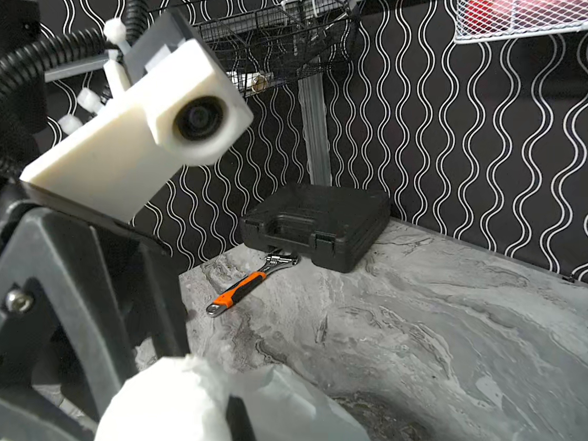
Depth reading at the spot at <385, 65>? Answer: 69.6 centimetres
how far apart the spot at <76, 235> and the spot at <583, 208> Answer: 62.6 centimetres
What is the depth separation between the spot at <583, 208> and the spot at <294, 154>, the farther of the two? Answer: 33.9 centimetres
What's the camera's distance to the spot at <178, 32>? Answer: 12.0 centimetres
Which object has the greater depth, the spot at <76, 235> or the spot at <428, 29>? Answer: The spot at <428, 29>
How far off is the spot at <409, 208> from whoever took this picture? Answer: 75.1 centimetres
